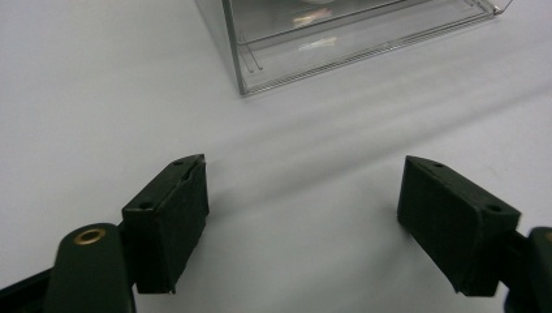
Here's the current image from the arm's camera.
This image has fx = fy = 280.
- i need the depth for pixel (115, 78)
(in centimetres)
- 18.7 cm
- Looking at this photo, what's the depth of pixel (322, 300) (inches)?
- 5.0 in
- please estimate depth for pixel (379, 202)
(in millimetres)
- 146 mm
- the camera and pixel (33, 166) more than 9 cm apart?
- Yes
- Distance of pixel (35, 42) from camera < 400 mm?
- Yes
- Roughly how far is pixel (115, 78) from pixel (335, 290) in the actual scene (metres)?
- 0.185 m
